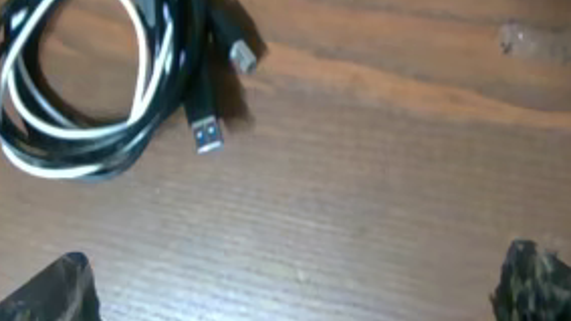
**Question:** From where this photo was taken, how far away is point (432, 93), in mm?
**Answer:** Roughly 297 mm

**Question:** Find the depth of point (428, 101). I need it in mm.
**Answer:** Roughly 298 mm

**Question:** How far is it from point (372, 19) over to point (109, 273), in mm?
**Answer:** Roughly 175 mm

